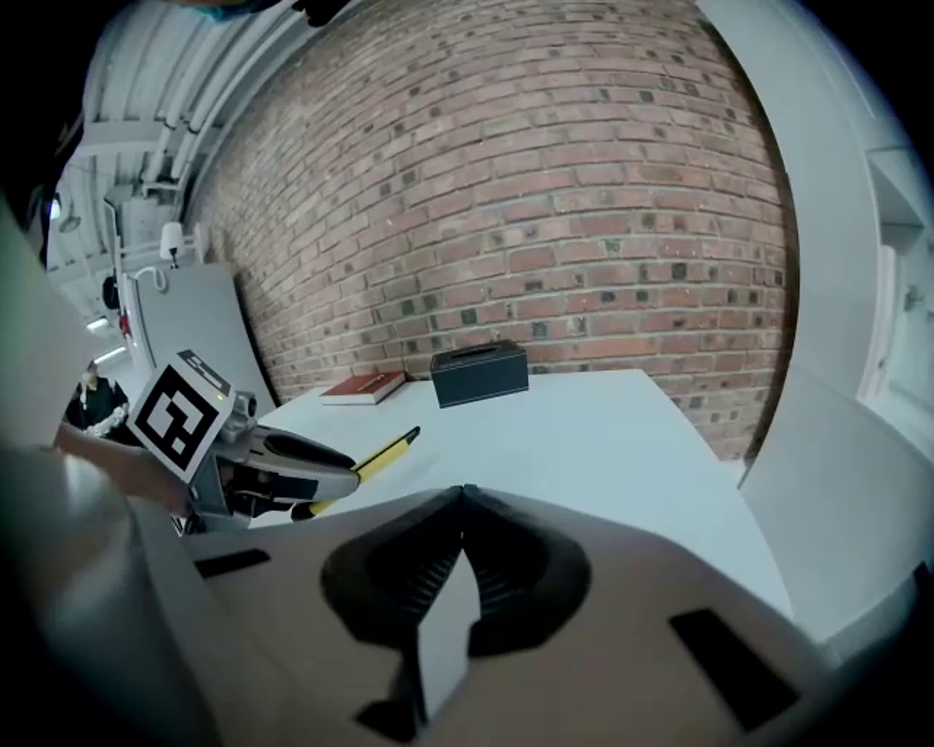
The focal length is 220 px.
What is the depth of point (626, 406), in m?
0.333
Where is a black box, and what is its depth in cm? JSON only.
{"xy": [477, 371], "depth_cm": 44.4}
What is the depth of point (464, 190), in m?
0.440
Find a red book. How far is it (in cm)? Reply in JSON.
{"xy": [365, 387], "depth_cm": 61.0}
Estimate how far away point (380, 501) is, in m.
0.259
